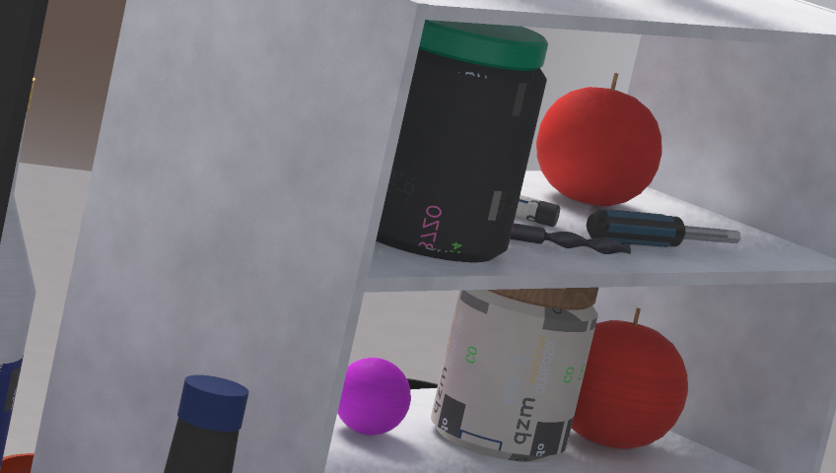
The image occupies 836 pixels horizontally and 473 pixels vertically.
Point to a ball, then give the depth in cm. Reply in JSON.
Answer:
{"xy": [374, 396], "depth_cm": 178.1}

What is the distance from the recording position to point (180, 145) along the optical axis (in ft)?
5.39

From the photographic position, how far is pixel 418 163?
1.63 metres

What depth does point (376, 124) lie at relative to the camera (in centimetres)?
155.0

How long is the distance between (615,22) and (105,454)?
0.34 metres

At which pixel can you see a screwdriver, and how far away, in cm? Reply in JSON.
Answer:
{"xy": [652, 229], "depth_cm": 178.2}

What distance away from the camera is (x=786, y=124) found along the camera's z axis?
6.242 feet

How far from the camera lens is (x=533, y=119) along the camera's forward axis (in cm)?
164.8

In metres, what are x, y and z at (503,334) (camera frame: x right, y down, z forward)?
(0.047, 0.054, 1.798)

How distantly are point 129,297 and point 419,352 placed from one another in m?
4.16

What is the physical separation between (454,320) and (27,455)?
1.100 ft

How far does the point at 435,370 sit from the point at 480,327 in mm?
3924

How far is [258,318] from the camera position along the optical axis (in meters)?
1.60

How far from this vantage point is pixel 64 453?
1.70 m

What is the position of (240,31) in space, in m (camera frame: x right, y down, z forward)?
(-0.088, -0.102, 1.613)

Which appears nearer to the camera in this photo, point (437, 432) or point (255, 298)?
point (255, 298)

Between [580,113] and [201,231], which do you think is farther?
[580,113]

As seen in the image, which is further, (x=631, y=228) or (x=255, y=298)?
(x=631, y=228)

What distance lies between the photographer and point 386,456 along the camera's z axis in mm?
1770
